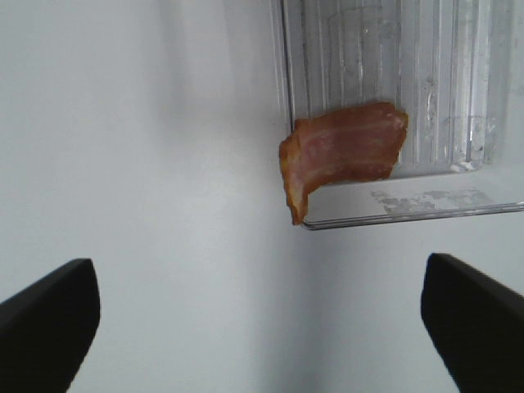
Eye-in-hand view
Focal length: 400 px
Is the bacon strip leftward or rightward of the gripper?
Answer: Right
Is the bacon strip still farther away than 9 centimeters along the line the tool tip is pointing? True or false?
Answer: True
